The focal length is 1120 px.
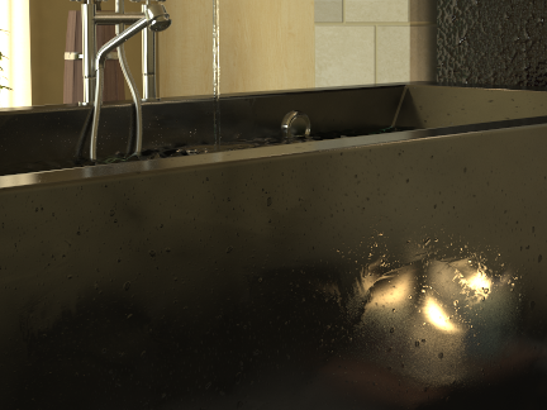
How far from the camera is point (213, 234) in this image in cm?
151

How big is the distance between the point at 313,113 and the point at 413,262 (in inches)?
48.2

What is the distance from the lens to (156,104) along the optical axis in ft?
8.61

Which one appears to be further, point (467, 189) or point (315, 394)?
point (467, 189)

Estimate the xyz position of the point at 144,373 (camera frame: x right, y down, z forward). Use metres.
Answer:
(-0.16, 0.21, 1.46)

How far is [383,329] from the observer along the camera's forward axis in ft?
5.80

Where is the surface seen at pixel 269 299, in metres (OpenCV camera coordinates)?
(-0.01, 0.13, 1.60)

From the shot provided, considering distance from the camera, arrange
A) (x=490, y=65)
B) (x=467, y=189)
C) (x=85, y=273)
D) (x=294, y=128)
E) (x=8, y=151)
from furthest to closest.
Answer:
1. (x=490, y=65)
2. (x=294, y=128)
3. (x=8, y=151)
4. (x=467, y=189)
5. (x=85, y=273)

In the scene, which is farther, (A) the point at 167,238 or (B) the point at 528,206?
(B) the point at 528,206

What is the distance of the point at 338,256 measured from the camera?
1.68 metres

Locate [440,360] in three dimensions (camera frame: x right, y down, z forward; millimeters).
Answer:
(276, 255, 1875)

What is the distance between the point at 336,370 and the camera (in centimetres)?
171

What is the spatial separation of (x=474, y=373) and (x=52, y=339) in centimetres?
85

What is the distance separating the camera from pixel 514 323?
2.01 m

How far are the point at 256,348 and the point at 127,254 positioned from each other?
269 millimetres

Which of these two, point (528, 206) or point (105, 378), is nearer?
point (105, 378)

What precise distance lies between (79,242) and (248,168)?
0.28 metres

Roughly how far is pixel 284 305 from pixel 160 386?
0.75 feet

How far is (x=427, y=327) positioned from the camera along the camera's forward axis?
1843 mm

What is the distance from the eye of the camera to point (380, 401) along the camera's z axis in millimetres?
1783

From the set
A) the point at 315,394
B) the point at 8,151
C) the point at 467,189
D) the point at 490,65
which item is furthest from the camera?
the point at 490,65

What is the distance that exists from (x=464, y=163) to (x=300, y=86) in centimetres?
281

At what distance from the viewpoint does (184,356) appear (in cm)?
150
